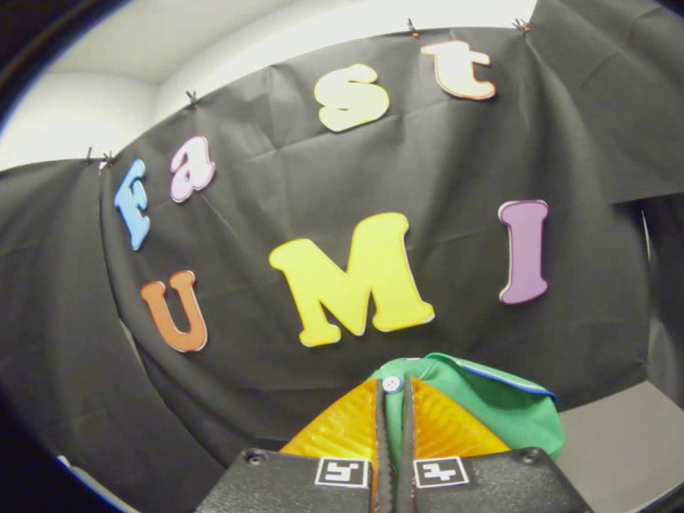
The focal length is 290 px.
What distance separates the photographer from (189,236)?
0.83 metres

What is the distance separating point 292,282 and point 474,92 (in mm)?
765

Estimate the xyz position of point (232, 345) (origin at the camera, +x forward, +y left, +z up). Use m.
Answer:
(0.811, 0.354, -0.308)

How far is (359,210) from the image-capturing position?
687 millimetres

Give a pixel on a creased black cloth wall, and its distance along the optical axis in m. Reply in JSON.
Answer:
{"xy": [373, 165], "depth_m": 0.674}

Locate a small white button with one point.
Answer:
(391, 383)

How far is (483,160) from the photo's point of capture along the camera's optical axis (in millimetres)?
604

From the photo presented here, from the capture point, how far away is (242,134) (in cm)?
77.0

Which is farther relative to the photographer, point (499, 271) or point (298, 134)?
point (298, 134)

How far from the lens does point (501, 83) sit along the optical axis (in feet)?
1.85

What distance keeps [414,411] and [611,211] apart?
0.77 m

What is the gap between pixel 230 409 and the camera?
847 mm

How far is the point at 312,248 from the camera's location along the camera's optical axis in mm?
721

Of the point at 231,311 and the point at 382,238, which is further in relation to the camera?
the point at 231,311

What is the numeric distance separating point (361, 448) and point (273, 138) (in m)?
0.83

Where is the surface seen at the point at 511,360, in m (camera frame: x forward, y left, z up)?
(0.617, -0.440, -0.322)

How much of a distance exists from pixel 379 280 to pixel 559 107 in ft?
2.47

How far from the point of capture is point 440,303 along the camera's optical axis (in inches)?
25.85

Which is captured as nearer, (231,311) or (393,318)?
(393,318)
